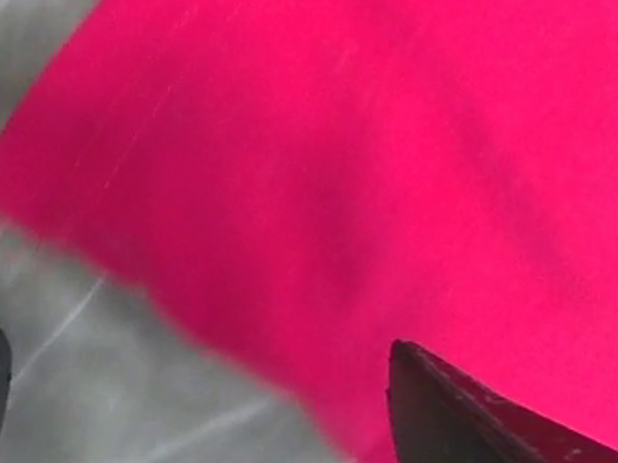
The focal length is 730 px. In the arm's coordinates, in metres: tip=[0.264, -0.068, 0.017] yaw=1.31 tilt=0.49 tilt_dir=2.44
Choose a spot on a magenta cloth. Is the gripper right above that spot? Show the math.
Magenta cloth: pixel (458, 87)
Where the gripper would land: (188, 330)
Gap right in the image ~ 0.054 m
Gap up in the image ~ 0.052 m
Image right, in the arm's axes = (cos(yaw), sin(yaw)) = (cos(1.31), sin(1.31)) = (0.258, 0.966)
Image up, in the arm's axes = (-sin(yaw), cos(yaw)) = (-0.966, 0.258)
Move = gap right * image right + gap up * image up = 0.054 * (0.258, 0.966) + 0.052 * (-0.966, 0.258) = (-0.036, 0.066) m
Target = tip + move = (0.264, -0.068) + (-0.036, 0.066) = (0.228, -0.002) m
Length of the move = sqrt((-0.036)**2 + 0.066**2) = 0.075 m
Lined up (within 0.02 m)? 0.075 >= 0.02, so no
